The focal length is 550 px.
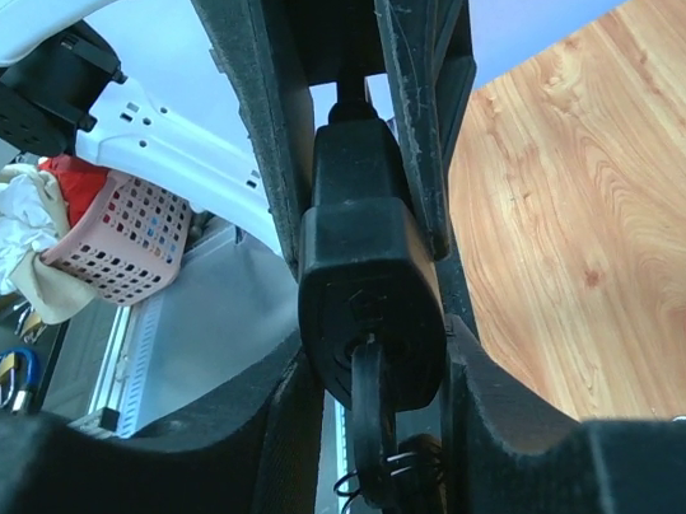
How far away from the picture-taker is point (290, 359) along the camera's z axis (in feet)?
0.364

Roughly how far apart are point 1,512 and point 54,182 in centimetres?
86.4

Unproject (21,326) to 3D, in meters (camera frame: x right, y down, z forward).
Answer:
(-0.697, 0.152, 1.283)

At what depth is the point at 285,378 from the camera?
0.100 metres

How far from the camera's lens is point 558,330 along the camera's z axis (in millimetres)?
456

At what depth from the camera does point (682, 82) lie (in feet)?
1.663

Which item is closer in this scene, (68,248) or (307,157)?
(307,157)

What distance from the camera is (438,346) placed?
109 millimetres

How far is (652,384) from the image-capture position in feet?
1.259

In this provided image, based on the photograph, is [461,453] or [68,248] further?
[68,248]

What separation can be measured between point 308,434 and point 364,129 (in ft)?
0.227

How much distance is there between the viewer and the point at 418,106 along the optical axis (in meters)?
0.115

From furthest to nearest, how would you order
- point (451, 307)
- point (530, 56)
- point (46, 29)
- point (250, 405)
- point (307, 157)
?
point (530, 56)
point (451, 307)
point (46, 29)
point (307, 157)
point (250, 405)

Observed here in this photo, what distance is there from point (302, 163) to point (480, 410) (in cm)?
7.1

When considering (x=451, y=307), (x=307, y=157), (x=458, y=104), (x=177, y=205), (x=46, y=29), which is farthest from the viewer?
(x=177, y=205)

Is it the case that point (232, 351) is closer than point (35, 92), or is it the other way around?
point (35, 92)

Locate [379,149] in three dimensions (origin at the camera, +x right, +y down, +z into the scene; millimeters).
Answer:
(8, -23, 120)

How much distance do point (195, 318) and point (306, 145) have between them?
730 millimetres

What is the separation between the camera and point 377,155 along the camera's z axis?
118 mm

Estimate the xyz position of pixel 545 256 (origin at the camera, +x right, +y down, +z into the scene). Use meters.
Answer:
(0.194, -0.001, 0.504)

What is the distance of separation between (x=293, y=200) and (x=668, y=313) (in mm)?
391

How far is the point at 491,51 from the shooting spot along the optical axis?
27.35 inches

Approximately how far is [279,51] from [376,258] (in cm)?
6.2
